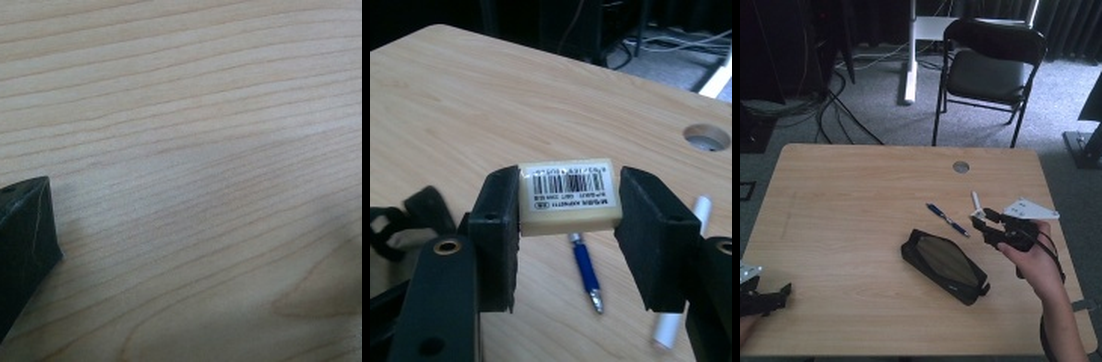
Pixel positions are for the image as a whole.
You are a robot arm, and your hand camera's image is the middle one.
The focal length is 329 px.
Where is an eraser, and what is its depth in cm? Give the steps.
Location: (566, 195)
Endpoints: (567, 162), (571, 232)
Span in the image = sqrt((571 - 567)^2 + (232 - 162)^2) = 70 px
Physical span: about 2.0 cm
Distance = focal length * physical span / span in the image = 329 * 2.0 / 70 = 9.4 cm
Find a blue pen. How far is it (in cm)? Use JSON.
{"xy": [588, 272], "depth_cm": 24.4}
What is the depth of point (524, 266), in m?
0.262
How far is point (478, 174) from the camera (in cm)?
34.0
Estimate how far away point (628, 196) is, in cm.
8.9
